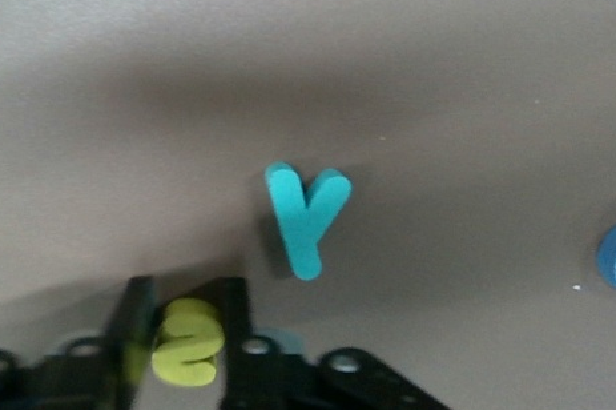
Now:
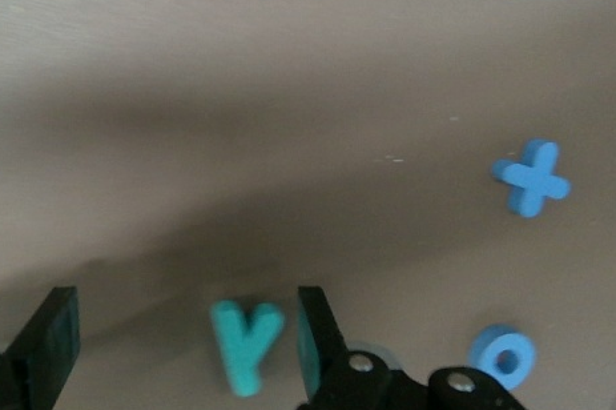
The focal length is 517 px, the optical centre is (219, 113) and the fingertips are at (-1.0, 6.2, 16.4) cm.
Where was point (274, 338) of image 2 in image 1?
[339, 210]
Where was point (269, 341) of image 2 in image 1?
[333, 213]
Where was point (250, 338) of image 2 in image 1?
[311, 209]
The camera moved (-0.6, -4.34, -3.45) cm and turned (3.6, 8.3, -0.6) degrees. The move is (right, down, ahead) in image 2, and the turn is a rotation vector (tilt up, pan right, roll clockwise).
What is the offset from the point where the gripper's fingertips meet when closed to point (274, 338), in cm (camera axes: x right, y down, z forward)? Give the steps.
Same point in image 1: (339, 210)
Lens distortion: small
Without the rotation = (339, 210) rotated by (-3.6, -8.3, 0.6) degrees = (262, 242)
Disparity in y = 242 - 338 = -96 px
Pixels from centre = 242 - 113 = 129 px
Depth = (focal length · move down - pixels from centre · move ahead) / disparity = (517 · (-4.34) - 129 · (-3.45)) / (-96) = (-2243.78 - (-445.05)) / (-96) = -1798.73 / (-96) = 18.7 cm
Right of the camera = (x - centre x) · depth / focal length = (274 - 219) · 18.7 / 517 = 2.0 cm
Down from the camera = (y - centre y) · depth / focal length = (338 - 113) · 18.7 / 517 = 8.1 cm
Offset = (right, down, depth) - fingertips = (2.0, 8.1, 18.7) - (-1.0, 6.2, 16.4) = (3.0, 1.9, 2.3) cm
Between the fingers? no
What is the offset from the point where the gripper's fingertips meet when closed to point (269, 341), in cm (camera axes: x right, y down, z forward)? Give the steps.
Same point in image 1: (333, 213)
Lens distortion: small
Without the rotation = (333, 213) rotated by (-3.6, -8.3, 0.6) degrees = (256, 246)
Disparity in y = 246 - 341 = -95 px
Pixels from centre = 246 - 113 = 133 px
Depth = (focal length · move down - pixels from centre · move ahead) / disparity = (517 · (-4.34) - 133 · (-3.45)) / (-95) = (-2243.78 - (-458.85)) / (-95) = -1784.93 / (-95) = 18.8 cm
Right of the camera = (x - centre x) · depth / focal length = (269 - 219) · 18.8 / 517 = 1.8 cm
Down from the camera = (y - centre y) · depth / focal length = (341 - 113) · 18.8 / 517 = 8.3 cm
Offset = (right, down, depth) - fingertips = (1.8, 8.3, 18.8) - (-1.0, 6.2, 16.4) = (2.8, 2.1, 2.4) cm
Between the fingers? no
